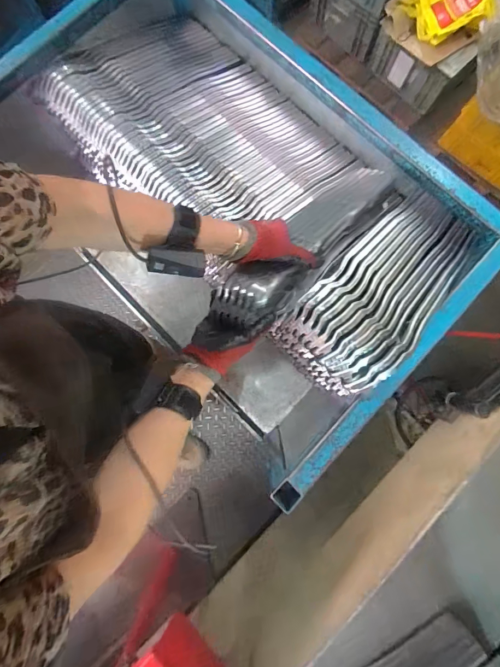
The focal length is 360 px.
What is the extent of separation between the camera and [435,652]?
53.3 centimetres

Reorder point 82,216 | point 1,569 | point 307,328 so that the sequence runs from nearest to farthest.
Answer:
point 1,569 → point 82,216 → point 307,328

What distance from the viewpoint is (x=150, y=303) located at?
1047mm

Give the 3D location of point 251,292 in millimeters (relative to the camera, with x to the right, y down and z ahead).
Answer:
(3, -68, 549)

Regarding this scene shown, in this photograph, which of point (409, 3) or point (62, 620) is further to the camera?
point (409, 3)

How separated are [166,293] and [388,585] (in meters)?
0.803

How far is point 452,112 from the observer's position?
1.584m

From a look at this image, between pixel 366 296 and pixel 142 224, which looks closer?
pixel 142 224

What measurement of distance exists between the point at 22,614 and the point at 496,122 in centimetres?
177.2

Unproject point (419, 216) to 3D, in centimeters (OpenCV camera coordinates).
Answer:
(33.7, -23.5, 67.4)

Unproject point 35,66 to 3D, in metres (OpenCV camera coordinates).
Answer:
(-0.443, -0.554, 0.681)

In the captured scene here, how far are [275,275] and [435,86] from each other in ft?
5.027

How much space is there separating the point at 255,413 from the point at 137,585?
787 millimetres

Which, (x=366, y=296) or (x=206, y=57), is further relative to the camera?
(x=206, y=57)

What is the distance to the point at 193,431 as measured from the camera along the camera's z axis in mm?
1351

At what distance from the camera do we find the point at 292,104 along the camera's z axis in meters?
0.808

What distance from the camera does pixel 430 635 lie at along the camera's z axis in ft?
1.809

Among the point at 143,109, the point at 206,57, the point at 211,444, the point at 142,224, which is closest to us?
the point at 142,224

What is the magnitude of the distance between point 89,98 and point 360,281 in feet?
2.244

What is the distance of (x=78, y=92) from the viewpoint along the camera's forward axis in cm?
71.2

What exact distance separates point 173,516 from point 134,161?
1.153 meters

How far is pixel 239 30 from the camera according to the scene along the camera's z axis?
2.463 ft

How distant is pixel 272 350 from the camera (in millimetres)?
981
